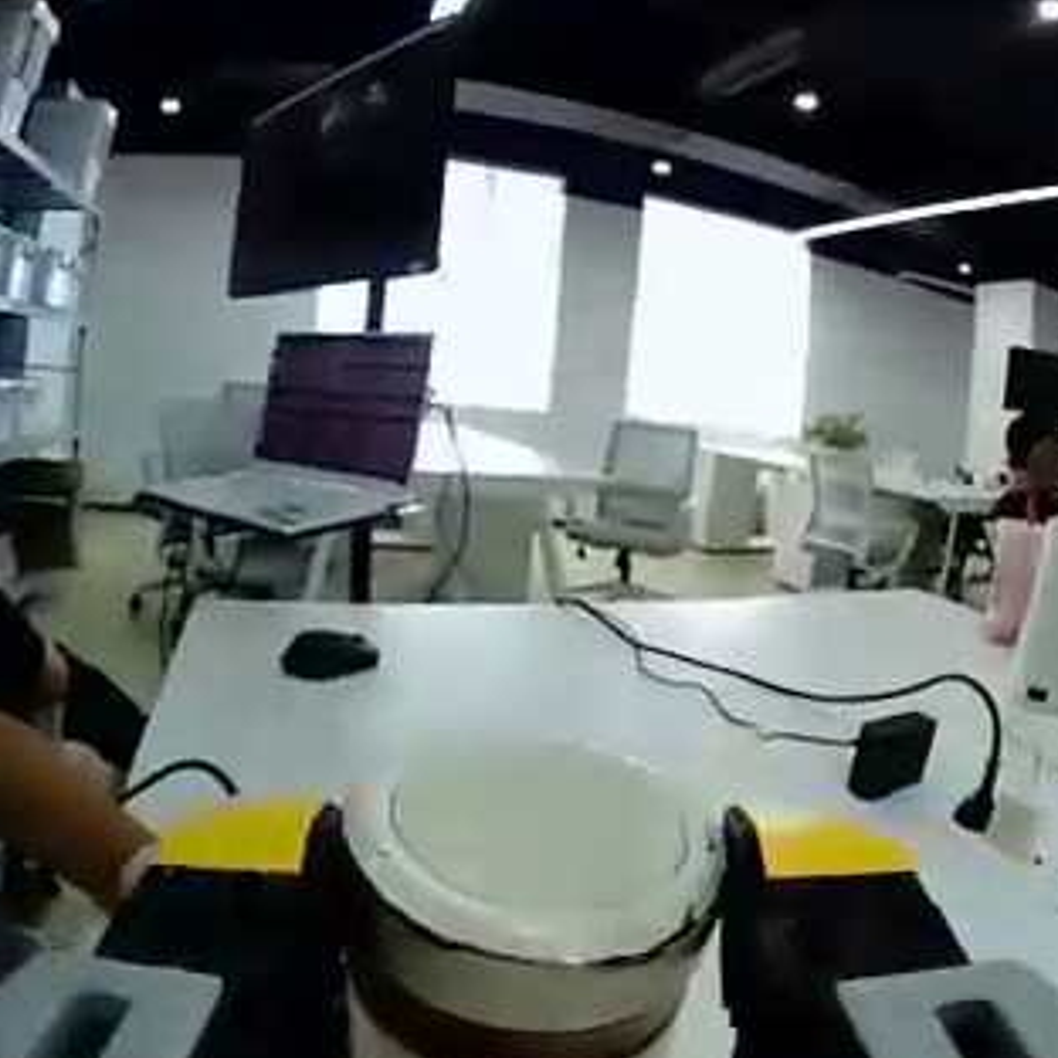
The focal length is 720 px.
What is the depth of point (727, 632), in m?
0.902
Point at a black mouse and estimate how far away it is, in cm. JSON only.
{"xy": [327, 656], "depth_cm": 66.1}
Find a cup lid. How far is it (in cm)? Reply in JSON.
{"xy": [530, 893], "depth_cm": 8.3}
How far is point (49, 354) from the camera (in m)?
2.894
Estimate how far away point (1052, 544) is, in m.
0.659
